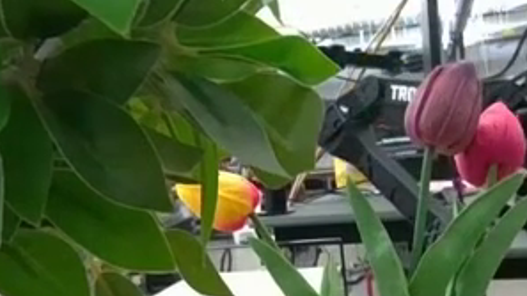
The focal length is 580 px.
Question: Does the maroon tulip at pixel [442, 110] have a width larger than 5 cm? (yes/no)
Answer: no

Question: Camera-to-maroon tulip at pixel [442, 110] range (centimeters)? Use a full sentence.
Answer: The maroon tulip at pixel [442, 110] is at a depth of 29.0 cm.

